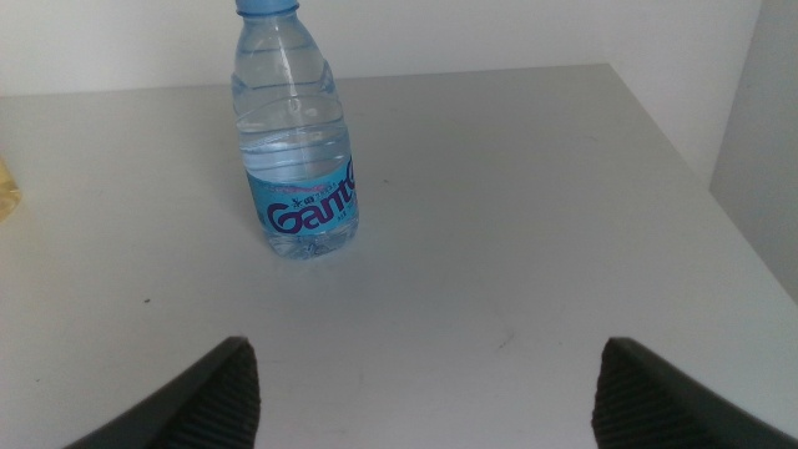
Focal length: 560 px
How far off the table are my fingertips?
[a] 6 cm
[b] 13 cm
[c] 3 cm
[b]
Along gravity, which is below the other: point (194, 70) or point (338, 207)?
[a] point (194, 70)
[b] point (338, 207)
[a]
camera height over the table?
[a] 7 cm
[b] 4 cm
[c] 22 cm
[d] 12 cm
[c]
